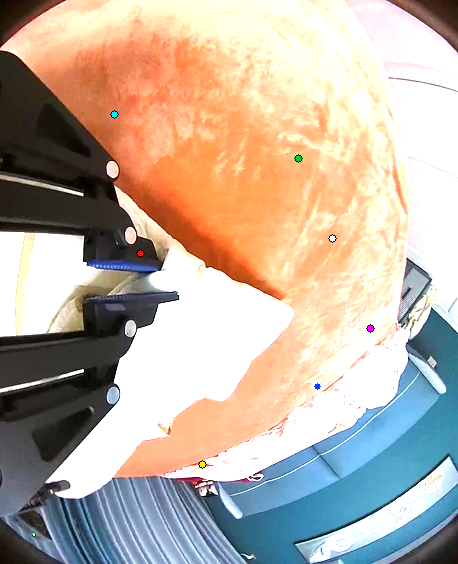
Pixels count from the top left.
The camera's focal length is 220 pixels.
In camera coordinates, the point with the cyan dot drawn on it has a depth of 98 mm.
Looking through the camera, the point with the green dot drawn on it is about 172 mm away.
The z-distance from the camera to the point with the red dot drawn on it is 91 mm.
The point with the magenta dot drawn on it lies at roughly 608 mm from the camera.
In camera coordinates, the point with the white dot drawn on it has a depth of 257 mm.
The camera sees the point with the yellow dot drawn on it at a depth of 983 mm.
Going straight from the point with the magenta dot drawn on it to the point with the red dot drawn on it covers 746 mm.
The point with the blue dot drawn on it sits 771 mm from the camera.
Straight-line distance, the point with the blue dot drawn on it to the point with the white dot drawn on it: 748 mm.
